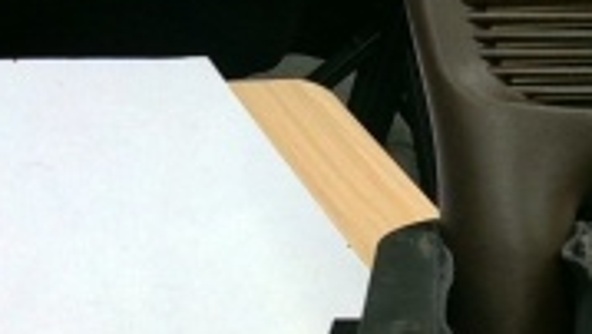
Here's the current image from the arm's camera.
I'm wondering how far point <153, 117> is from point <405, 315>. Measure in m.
0.397 meters
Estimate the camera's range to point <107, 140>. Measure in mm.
432 millimeters
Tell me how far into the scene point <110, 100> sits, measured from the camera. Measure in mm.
464 millimeters
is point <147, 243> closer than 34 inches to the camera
Yes
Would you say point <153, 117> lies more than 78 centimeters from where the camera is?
No
